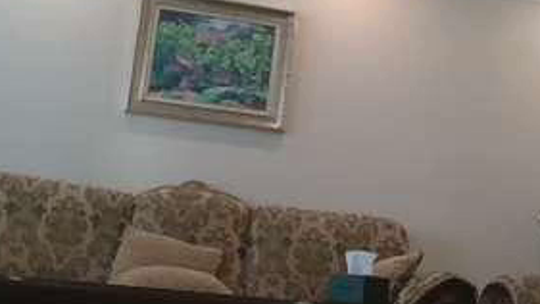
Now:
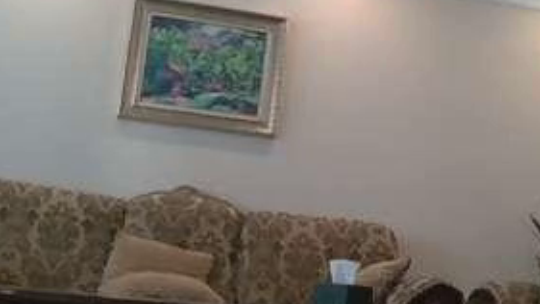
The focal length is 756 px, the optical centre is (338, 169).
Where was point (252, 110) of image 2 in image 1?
[261, 105]
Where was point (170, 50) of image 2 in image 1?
[177, 45]
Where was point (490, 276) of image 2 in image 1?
[504, 270]
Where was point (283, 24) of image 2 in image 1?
[291, 18]
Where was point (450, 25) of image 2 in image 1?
[460, 20]
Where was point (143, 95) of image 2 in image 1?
[150, 89]
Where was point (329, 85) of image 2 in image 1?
[338, 80]
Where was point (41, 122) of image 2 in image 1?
[48, 116]
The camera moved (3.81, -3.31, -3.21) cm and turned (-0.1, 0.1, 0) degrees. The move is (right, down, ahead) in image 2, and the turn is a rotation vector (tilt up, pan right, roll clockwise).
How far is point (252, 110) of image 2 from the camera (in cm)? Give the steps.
Same point in image 1: (261, 105)
Lens distortion: small
Without the rotation = (261, 105) rotated by (0.1, -0.1, 0) degrees = (260, 104)
Shift in x = 260 - 252 = 8 px, too small to triangulate
Depth by eye ≈ 385.0 cm
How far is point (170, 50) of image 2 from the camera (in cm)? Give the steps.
Same point in image 1: (177, 45)
Lens distortion: small
Without the rotation = (177, 45) rotated by (0.1, -0.1, 0) degrees = (176, 44)
Shift in x = 176 - 170 = 6 px, too small to triangulate
Depth by eye ≈ 380.6 cm
